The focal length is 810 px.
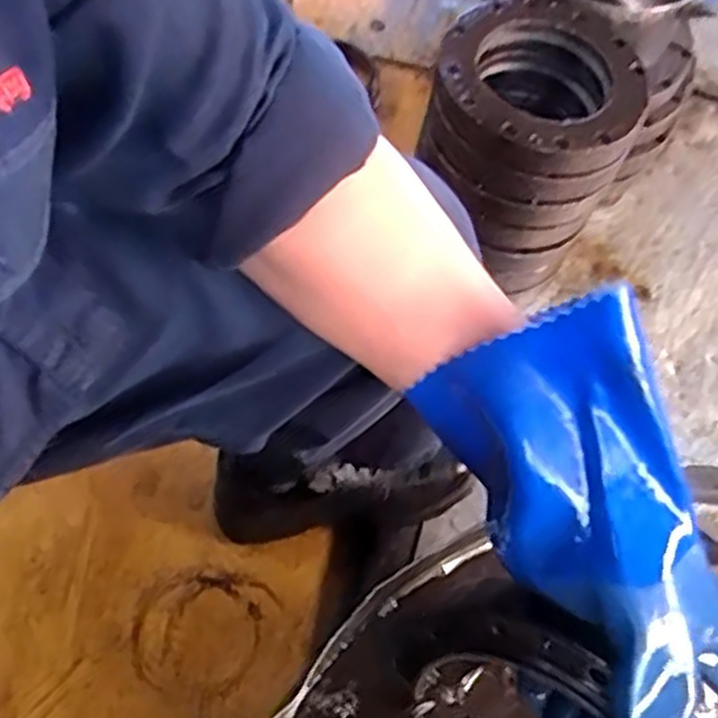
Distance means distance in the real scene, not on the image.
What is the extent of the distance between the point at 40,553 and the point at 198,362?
0.47m

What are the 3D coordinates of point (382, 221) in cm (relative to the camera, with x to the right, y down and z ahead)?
(1.0, -5.9, 35.0)

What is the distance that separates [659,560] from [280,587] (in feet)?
1.75

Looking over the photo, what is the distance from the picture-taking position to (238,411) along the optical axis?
44.2 cm

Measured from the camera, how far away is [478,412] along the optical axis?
348mm

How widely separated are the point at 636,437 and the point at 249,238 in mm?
179

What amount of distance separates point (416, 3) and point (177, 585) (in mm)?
959

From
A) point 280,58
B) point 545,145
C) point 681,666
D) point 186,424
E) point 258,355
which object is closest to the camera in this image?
point 681,666

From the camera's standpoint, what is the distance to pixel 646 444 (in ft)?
1.04

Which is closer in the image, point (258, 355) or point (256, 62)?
point (256, 62)

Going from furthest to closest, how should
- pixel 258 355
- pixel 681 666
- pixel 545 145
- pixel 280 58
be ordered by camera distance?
pixel 545 145 → pixel 258 355 → pixel 280 58 → pixel 681 666

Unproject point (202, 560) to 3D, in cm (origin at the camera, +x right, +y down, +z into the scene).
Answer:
(-15.7, 20.3, 80.8)

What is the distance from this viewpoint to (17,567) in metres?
0.79

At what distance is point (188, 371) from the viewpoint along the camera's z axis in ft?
1.45

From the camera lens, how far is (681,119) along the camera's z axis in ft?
3.61

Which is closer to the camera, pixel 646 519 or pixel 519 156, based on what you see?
pixel 646 519

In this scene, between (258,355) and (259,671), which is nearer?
(258,355)

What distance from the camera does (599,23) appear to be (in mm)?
809

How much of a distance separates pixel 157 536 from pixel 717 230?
79.5 centimetres

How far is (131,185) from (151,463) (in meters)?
0.54

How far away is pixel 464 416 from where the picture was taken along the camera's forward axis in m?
0.35

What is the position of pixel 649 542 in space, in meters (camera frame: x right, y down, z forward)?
(0.117, 0.074, 0.324)

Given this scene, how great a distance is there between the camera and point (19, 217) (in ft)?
0.95
